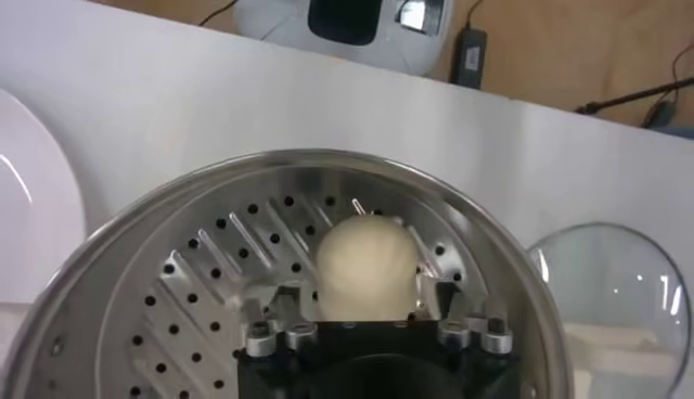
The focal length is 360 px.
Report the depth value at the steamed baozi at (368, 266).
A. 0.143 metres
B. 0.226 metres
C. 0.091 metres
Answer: B.
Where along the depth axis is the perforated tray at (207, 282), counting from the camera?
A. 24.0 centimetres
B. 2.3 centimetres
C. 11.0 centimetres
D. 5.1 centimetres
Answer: A.
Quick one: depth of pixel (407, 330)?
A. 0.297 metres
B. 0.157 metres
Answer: B.
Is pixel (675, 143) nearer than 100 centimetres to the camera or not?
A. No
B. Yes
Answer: B.
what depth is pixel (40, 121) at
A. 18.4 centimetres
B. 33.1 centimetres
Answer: B.
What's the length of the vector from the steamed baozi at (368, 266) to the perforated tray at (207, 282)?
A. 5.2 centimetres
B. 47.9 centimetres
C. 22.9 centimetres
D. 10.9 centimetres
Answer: D.
